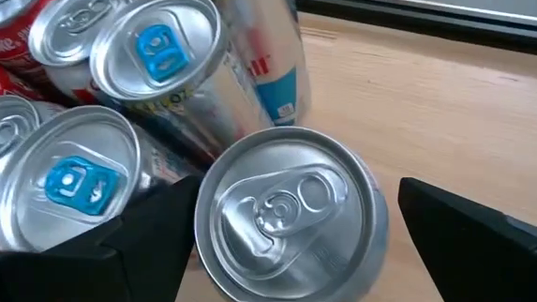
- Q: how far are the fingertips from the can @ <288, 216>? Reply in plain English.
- Estimated at 21 mm.
